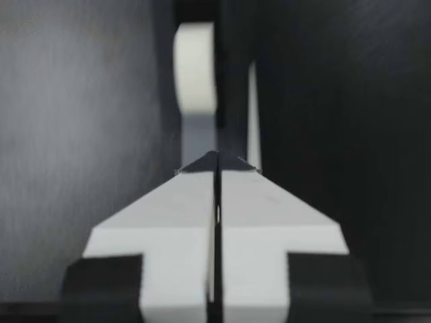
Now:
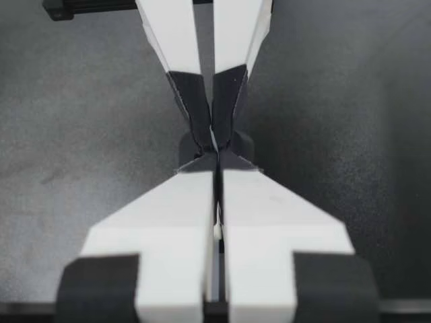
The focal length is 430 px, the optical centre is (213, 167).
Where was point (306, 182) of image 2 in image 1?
[310, 35]
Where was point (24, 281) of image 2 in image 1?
out of view
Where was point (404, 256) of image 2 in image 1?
[427, 125]
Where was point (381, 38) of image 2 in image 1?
out of view
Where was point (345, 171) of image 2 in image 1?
[361, 16]
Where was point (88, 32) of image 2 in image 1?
out of view
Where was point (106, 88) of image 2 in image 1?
out of view
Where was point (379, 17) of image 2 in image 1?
out of view
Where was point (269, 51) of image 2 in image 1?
out of view
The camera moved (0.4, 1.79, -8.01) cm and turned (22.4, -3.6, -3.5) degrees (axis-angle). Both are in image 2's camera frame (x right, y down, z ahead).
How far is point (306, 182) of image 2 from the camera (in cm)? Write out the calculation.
Same point in image 1: (310, 35)
Lens distortion: small
Corrected for the turn = (310, 35) rotated by (-22.4, 3.6, 3.5) degrees = (338, 213)
Disparity in x = 338 − 306 = 32 px
Pixels from centre = 338 − 213 = 125 px
Depth = (focal length × move right − pixels from centre × move ahead) ÷ disparity = (430 × 0.4 − 125 × (-8.01)) ÷ 32 = (172 − (-1001.25)) ÷ 32 = 1173.25 ÷ 32 = 36.7 cm
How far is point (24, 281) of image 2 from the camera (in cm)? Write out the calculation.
Same point in image 1: out of view, so can't triangulate
Estimated depth ≈ 37.9 cm
